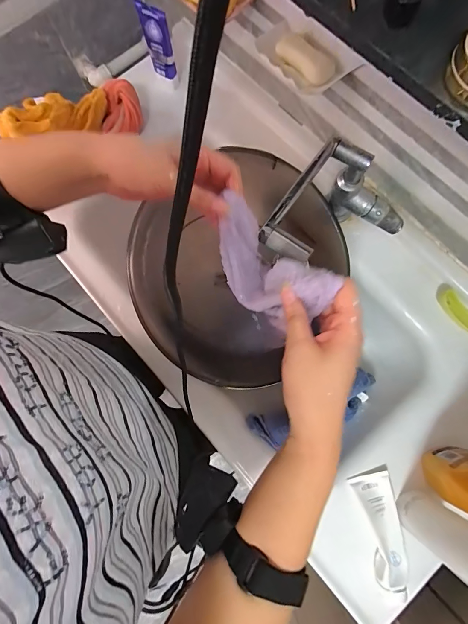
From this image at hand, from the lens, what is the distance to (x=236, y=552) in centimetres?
24.4

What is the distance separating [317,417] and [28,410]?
19.5 centimetres

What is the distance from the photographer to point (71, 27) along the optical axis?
0.701 meters

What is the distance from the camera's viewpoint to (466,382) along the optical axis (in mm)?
512

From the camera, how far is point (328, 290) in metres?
0.245

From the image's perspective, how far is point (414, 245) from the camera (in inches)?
21.57

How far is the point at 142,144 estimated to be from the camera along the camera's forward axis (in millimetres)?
263

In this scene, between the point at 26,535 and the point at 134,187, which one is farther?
the point at 134,187

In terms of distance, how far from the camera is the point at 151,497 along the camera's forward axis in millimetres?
307

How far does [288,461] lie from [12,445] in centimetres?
18.1

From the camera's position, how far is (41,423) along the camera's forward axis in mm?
210

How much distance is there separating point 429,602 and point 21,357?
0.658 meters

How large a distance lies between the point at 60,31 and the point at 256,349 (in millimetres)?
810

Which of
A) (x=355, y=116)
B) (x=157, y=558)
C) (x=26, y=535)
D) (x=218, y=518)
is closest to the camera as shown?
(x=26, y=535)

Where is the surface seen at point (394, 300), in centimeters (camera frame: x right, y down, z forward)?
(29.5, -2.2, 58.4)

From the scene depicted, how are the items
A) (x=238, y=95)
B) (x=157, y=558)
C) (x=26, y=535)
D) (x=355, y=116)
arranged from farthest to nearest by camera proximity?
(x=238, y=95)
(x=355, y=116)
(x=157, y=558)
(x=26, y=535)

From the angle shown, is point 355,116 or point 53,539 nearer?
point 53,539

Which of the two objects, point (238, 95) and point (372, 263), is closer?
point (372, 263)

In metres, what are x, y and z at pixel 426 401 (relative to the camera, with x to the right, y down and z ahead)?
(0.321, 0.150, 0.530)

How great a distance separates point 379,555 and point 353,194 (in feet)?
1.749

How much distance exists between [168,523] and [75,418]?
0.174 meters

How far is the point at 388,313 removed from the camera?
1.947ft

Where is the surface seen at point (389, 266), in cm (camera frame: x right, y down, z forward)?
(28.1, -8.1, 57.3)
